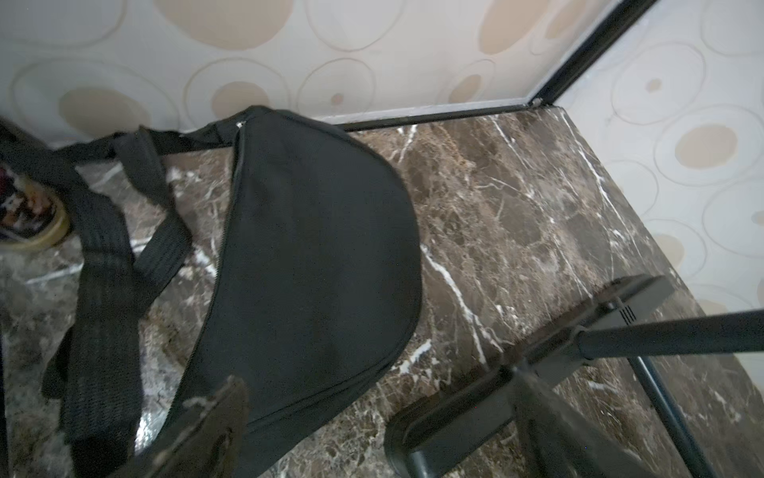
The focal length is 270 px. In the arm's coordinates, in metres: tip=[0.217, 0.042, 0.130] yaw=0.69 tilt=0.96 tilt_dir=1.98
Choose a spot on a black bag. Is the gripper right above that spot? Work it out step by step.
Black bag: pixel (314, 248)
Going straight down, the gripper lands at: (325, 382)
Gap right in the picture ≈ -0.016 m
Gap up in the picture ≈ 0.091 m
Picture right, in the arm's axes = (cos(yaw), sin(yaw)) = (cos(0.69), sin(0.69)) = (0.771, 0.637)
Picture up, in the arm's axes = (-sin(yaw), cos(yaw)) = (-0.637, 0.771)
Move = gap right × picture right + gap up × picture up = -0.016 × (0.771, 0.637) + 0.091 × (-0.637, 0.771) = (-0.070, 0.060) m
Goal = tip + move = (0.217, 0.042) + (-0.070, 0.060) = (0.147, 0.102) m
Distance to move = √((-0.070)² + 0.060²) = 0.092 m
Lined up (within 0.02 m)? 0.092 ≥ 0.02, so no
